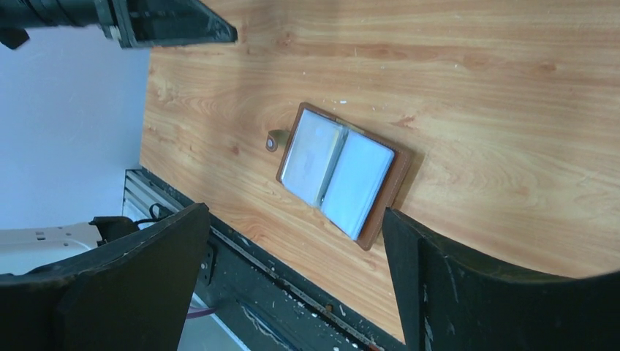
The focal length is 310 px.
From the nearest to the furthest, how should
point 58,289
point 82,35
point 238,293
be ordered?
point 58,289 < point 238,293 < point 82,35

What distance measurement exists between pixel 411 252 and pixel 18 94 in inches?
29.68

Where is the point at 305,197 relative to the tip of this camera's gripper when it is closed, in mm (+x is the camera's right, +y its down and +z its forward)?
(4, 9, 212)

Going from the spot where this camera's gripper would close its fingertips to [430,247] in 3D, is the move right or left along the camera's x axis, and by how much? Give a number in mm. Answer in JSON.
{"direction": "right", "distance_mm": 42}

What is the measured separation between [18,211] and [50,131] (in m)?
0.175

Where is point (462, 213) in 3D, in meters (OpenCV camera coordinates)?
(0.130, 0.033, 0.261)

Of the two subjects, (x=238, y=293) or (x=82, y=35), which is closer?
(x=238, y=293)

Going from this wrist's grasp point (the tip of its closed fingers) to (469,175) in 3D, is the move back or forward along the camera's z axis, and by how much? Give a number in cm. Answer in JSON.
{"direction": "forward", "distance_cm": 10.8}

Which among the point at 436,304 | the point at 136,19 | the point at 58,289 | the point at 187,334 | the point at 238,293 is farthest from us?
the point at 187,334

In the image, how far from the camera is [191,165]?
1.811 ft

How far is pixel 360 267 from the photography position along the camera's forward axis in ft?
1.075

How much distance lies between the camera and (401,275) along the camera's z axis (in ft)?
0.389

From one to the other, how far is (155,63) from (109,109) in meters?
0.154

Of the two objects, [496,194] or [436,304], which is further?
[496,194]

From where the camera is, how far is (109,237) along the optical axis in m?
0.453

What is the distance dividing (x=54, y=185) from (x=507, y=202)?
0.805 m

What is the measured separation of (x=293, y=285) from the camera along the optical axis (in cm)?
40.8

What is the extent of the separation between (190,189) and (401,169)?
1.324 ft

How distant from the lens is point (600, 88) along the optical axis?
20.4cm

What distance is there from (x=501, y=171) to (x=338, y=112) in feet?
0.551

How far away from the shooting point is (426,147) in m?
0.279

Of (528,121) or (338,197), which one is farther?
(338,197)

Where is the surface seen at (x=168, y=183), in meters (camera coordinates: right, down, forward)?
(-0.272, 0.020, 0.614)

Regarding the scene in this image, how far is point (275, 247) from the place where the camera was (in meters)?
0.413

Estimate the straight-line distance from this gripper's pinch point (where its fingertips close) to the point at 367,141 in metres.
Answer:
0.174

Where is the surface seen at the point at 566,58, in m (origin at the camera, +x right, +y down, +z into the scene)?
(0.179, -0.080, 0.214)

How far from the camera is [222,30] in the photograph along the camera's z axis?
0.907 ft
